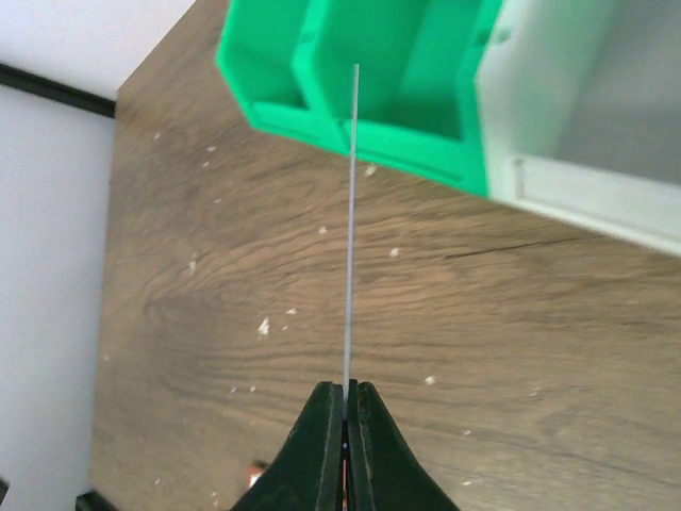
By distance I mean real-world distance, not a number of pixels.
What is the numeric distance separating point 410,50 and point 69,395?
79.7cm

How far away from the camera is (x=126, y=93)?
75.2cm

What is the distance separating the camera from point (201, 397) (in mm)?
448

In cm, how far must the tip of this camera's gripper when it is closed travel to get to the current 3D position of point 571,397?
15.6

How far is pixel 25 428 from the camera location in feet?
2.25

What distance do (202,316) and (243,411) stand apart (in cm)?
12.4

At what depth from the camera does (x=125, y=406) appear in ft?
1.99

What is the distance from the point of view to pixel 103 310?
718 millimetres

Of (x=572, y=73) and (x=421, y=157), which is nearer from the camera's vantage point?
(x=572, y=73)

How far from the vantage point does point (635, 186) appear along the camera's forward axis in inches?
5.88

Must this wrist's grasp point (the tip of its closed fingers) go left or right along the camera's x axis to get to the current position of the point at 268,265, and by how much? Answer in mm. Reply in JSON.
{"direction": "left", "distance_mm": 66}

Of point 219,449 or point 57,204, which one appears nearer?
point 219,449

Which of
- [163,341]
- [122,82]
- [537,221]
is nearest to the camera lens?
[537,221]

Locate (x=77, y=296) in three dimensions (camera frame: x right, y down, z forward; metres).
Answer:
(-0.482, 0.076, 0.759)

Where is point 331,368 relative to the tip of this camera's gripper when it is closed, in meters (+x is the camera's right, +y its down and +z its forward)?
(-0.007, 0.052, 0.220)

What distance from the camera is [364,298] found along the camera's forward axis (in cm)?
29.7

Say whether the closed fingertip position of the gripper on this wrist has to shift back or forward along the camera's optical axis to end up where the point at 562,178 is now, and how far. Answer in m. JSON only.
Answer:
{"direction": "forward", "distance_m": 0.073}

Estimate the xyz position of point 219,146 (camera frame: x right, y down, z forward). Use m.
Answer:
(-0.136, -0.125, 0.475)

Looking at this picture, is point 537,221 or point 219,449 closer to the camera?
point 537,221

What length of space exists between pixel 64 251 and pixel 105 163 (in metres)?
0.19

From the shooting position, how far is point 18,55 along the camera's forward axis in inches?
27.27

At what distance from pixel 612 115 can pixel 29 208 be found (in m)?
0.86

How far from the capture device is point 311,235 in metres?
0.34

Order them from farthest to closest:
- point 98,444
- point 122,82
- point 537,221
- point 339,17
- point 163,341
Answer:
point 122,82
point 98,444
point 163,341
point 339,17
point 537,221

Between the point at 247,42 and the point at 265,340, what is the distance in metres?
0.25

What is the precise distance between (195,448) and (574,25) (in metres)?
0.48

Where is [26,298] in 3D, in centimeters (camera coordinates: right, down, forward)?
(-53.7, 7.4, 70.5)
